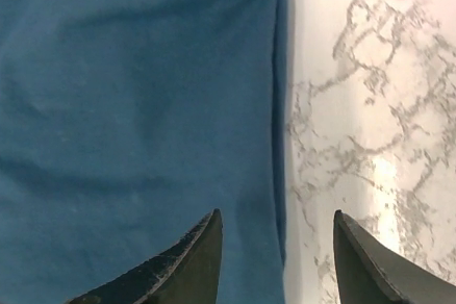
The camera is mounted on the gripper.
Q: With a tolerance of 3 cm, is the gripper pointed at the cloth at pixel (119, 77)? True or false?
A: False.
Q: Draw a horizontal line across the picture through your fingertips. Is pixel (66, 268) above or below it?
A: Below.
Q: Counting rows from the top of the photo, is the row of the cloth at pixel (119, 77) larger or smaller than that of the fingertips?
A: Smaller.
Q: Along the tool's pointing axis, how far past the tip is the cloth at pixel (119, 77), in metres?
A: About 0.053 m.
